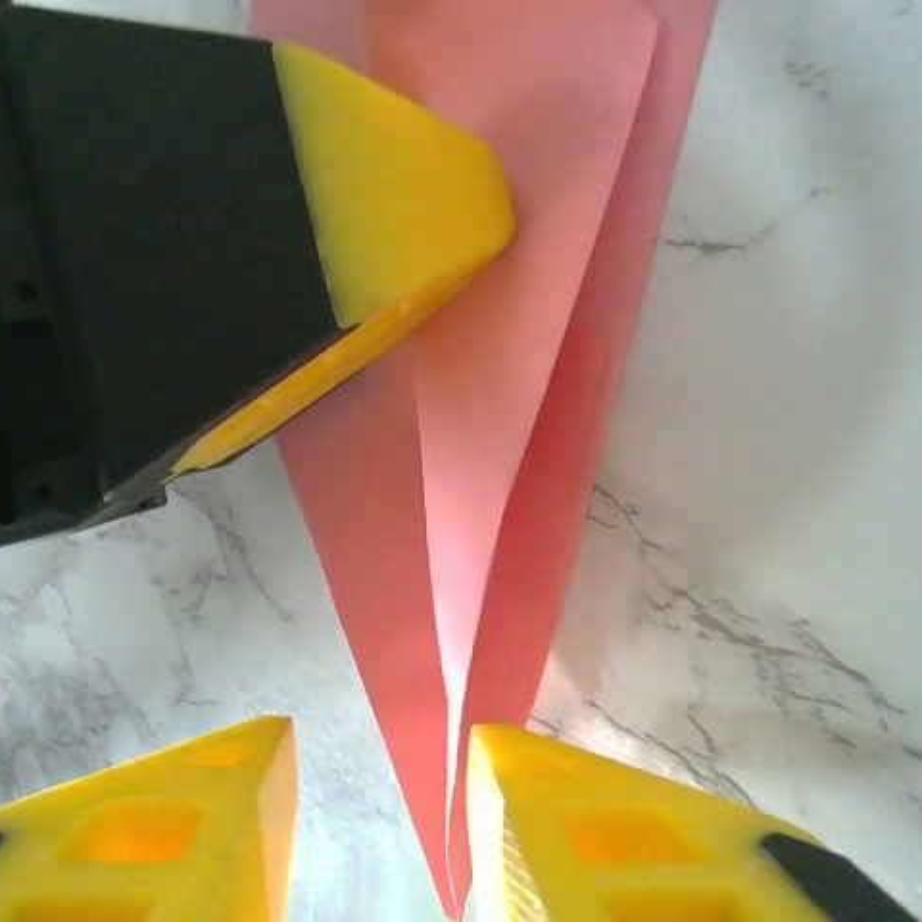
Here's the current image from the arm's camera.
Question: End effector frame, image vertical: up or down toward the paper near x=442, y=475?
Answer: Up.

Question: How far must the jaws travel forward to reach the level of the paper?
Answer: 46 mm.

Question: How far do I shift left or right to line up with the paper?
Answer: Right: 9 mm.

